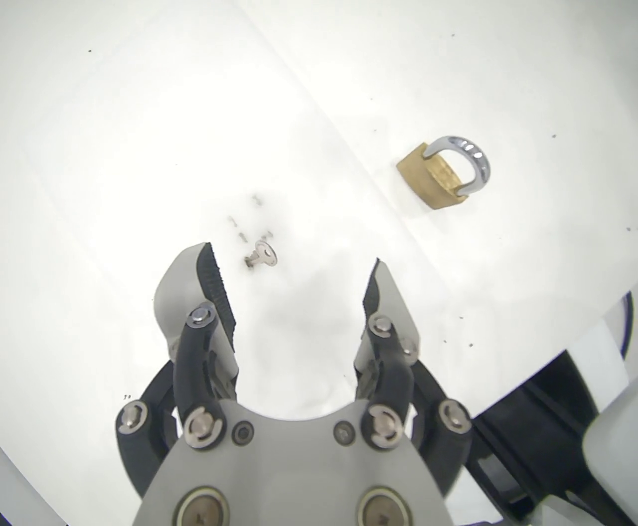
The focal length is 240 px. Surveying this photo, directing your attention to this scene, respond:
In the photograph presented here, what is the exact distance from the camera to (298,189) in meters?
0.177

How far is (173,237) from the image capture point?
180mm

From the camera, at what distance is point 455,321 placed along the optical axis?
0.605ft

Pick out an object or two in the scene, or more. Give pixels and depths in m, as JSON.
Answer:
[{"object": "brass lock", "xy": [441, 172], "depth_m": 0.145}, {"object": "small key", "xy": [262, 256], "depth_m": 0.179}, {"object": "table", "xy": [125, 98], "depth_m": 0.170}]

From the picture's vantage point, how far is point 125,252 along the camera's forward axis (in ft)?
0.593

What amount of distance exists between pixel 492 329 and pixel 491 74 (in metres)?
0.201

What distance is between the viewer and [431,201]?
0.169m

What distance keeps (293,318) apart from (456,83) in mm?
219

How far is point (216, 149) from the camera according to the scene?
175 millimetres

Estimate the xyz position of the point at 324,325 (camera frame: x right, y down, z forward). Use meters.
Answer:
(0.017, 0.046, 0.184)

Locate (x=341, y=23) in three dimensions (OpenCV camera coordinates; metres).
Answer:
(0.030, -0.181, 0.167)

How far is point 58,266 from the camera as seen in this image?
0.594 ft

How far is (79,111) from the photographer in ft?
0.560

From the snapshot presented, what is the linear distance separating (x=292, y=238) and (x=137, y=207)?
0.397ft

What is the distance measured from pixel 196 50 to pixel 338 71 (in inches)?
4.21
